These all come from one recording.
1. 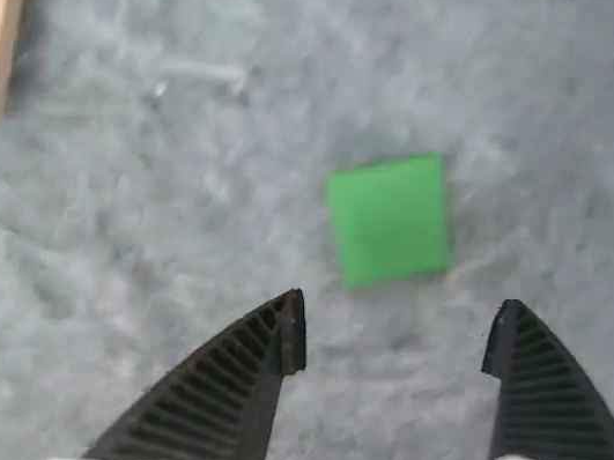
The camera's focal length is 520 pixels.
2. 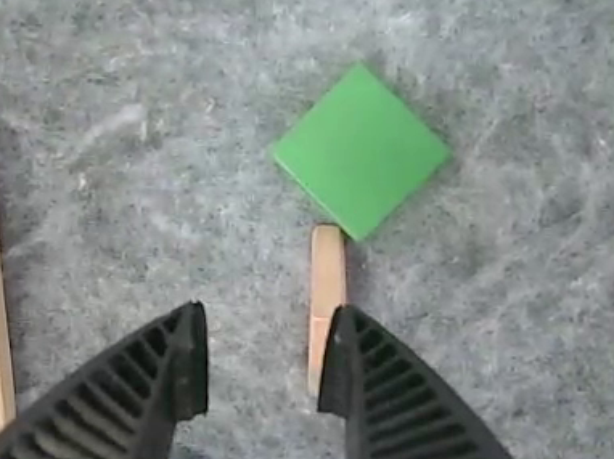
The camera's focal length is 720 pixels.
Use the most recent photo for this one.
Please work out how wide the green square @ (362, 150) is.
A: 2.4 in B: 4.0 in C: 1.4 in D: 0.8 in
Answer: C
